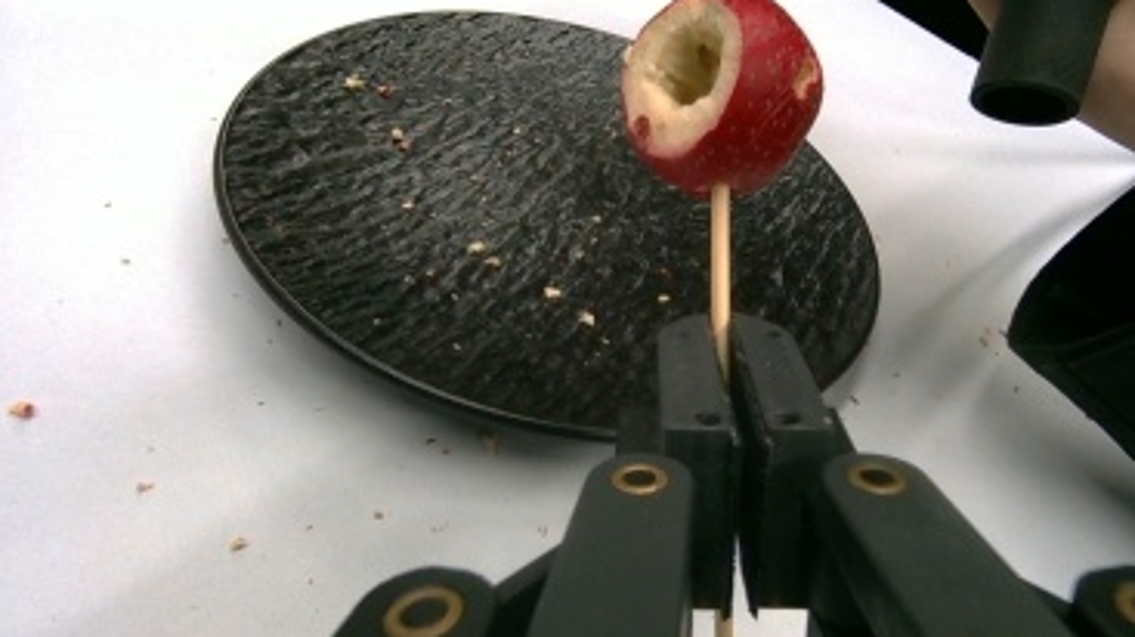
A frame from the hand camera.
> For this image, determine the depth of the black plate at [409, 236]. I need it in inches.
7.6 inches
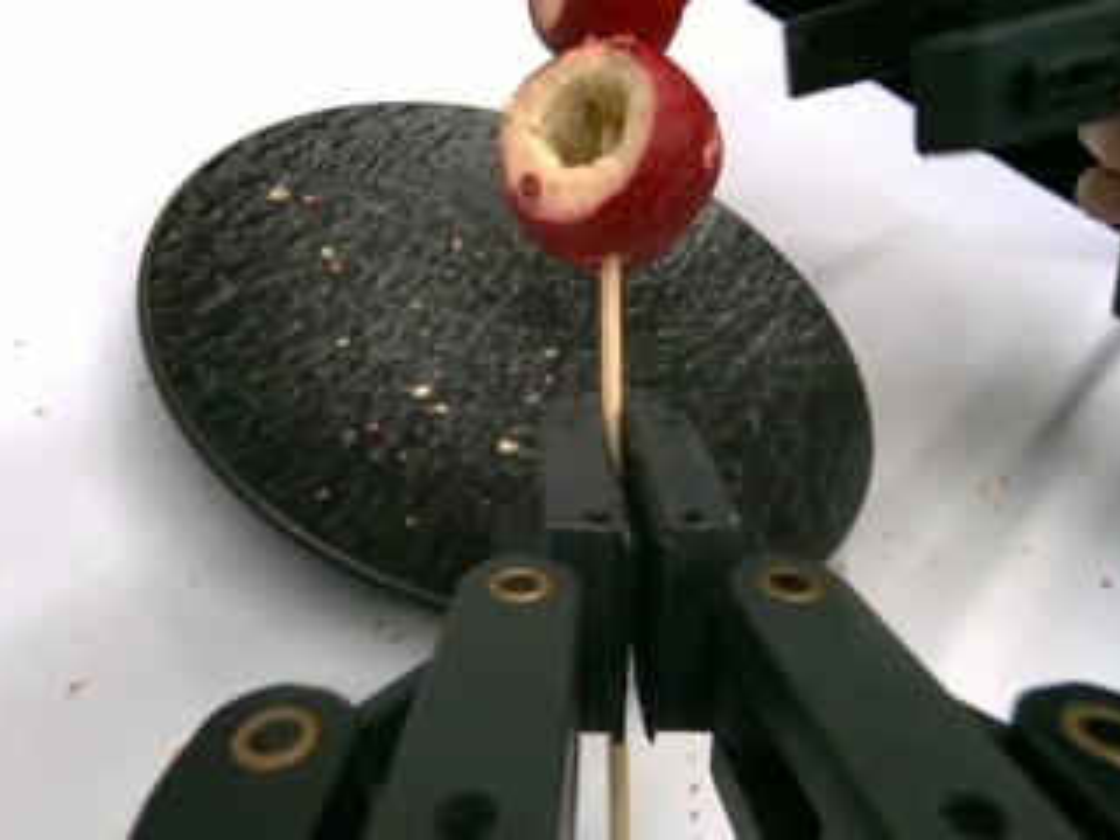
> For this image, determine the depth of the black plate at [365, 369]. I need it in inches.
7.8 inches
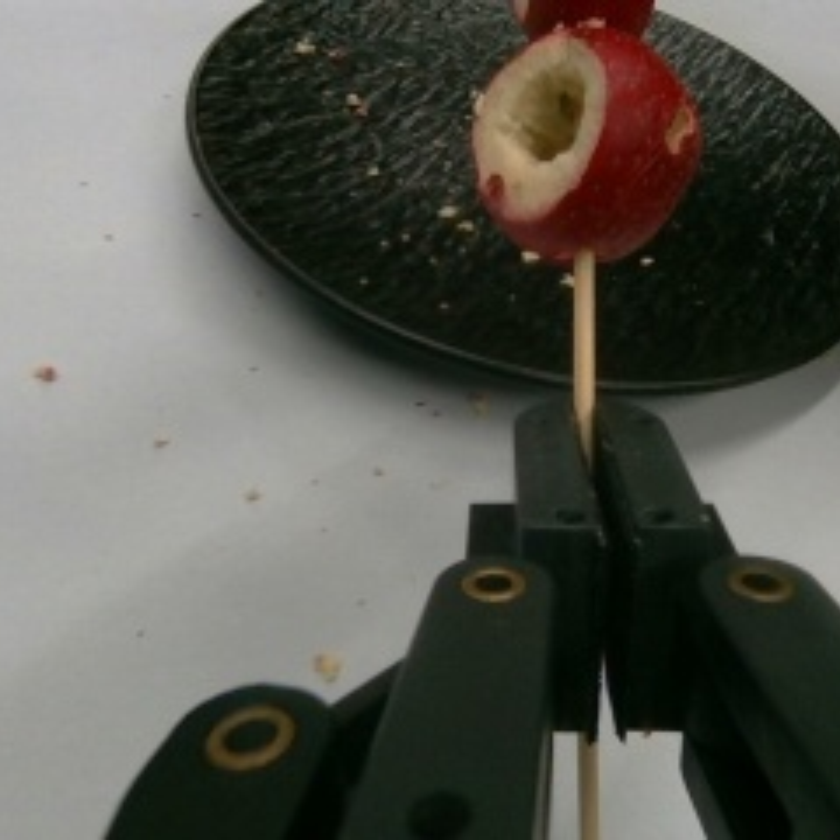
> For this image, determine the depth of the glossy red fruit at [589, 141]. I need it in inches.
3.4 inches
